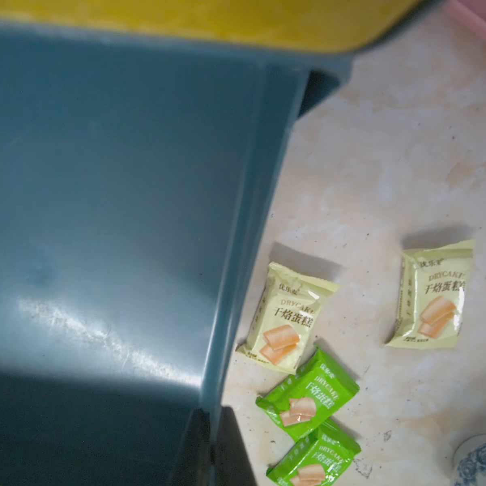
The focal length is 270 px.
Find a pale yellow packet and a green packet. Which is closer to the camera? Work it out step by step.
Pale yellow packet: pixel (296, 294), depth ≈ 20.7 cm
Green packet: pixel (312, 393), depth ≈ 22.8 cm
Compare the depths: 20.7 < 22.8
Closer to the camera: pale yellow packet
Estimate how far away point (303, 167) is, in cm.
19.8
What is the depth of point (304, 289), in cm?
20.6
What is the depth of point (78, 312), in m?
0.130
